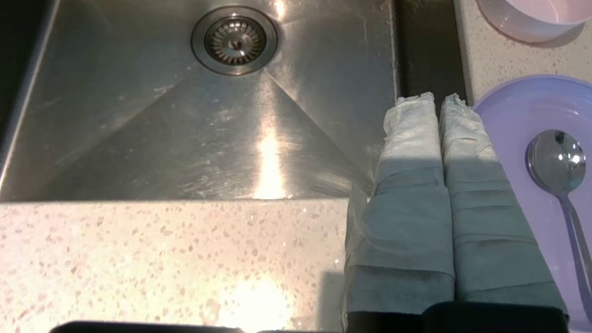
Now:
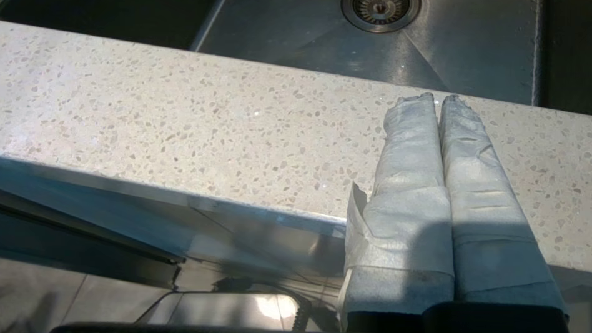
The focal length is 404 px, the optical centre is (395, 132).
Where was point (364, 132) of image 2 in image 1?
[242, 257]
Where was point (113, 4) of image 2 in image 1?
out of view
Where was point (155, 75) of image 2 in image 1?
out of view
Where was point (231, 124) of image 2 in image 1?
[97, 280]
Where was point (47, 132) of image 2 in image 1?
out of view
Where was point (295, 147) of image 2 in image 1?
[174, 290]
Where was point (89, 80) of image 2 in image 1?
out of view
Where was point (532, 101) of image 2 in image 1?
hidden
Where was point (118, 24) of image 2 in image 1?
out of view
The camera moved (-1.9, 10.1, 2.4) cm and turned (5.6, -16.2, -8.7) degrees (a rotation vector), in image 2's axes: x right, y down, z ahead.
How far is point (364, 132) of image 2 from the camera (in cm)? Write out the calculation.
Same point in image 1: (242, 257)
Lens distortion: small
Without the rotation = (242, 257) rotated by (-5.6, 16.2, 8.7) degrees = (341, 276)
Shift in y = 276 - 132 = 144 px
Pixels from centre = 276 - 132 = 144 px
Depth = (focal length * move down - pixels from centre * move ahead) / shift = (404 * 10.1 - 144 * 2.4) / 144 = (4080.4 - 345.6) / 144 = 3734.8 / 144 = 25.9 cm
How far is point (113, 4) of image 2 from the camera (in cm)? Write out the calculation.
Same point in image 1: out of view, so can't triangulate
Depth by eye ~ 43.4 cm
